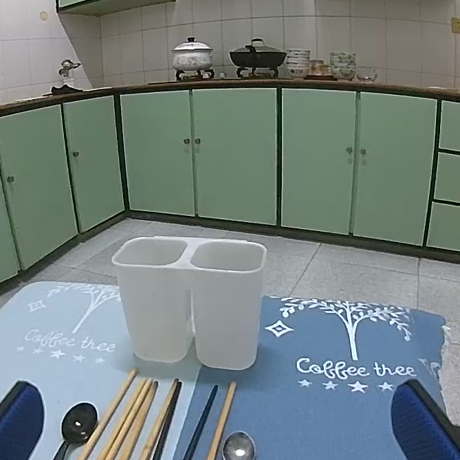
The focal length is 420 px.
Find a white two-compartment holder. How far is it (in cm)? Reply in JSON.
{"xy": [168, 280], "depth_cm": 41.4}
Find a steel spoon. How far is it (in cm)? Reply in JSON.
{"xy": [237, 454], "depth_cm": 34.1}
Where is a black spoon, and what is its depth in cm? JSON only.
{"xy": [80, 419], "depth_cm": 37.0}
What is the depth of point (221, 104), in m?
2.00
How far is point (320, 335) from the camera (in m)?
0.50
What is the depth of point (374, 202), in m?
1.88
